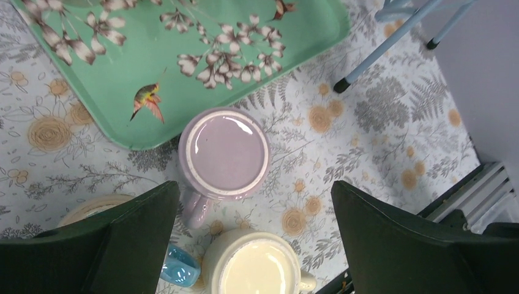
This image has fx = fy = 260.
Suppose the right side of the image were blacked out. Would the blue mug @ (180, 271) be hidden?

no

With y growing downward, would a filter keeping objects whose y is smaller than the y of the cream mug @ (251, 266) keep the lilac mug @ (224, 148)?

yes

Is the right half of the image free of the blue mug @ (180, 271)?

yes

